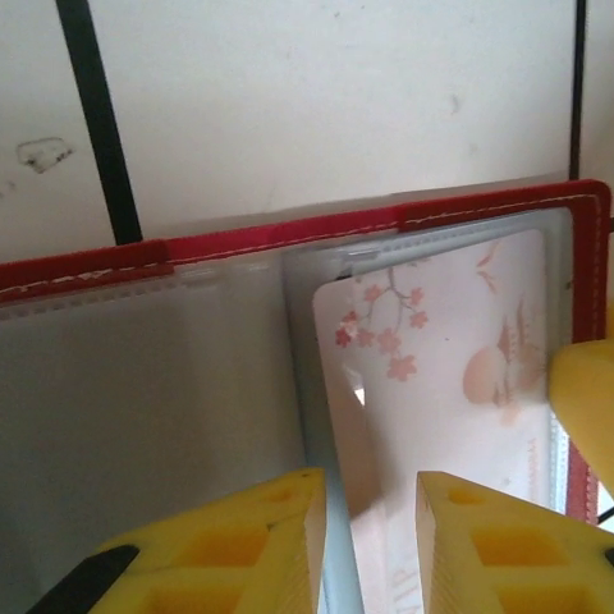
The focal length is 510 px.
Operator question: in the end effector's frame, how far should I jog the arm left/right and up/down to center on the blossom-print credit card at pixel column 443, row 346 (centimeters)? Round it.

1 cm to the right, then 2 cm up

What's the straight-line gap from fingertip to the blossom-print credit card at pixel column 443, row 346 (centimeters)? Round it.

3 cm

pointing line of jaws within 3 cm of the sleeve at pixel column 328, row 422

yes

